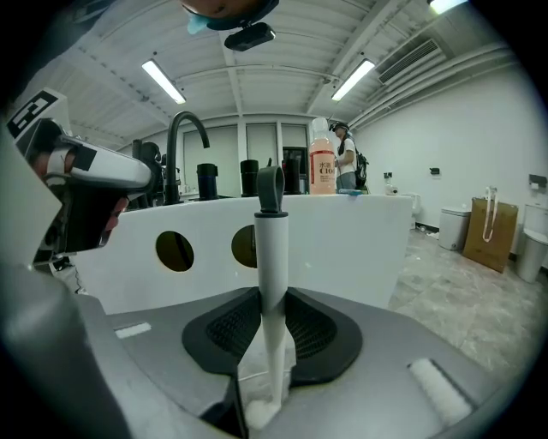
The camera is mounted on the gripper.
farther from camera (the white bathtub @ column 342, row 249 vs point column 345, row 111)	Point column 345, row 111.
true distance the white bathtub @ column 342, row 249 to the pink bottle @ column 323, row 167	0.7 ft.
distance from camera to point column 211, row 134	8.8 ft.
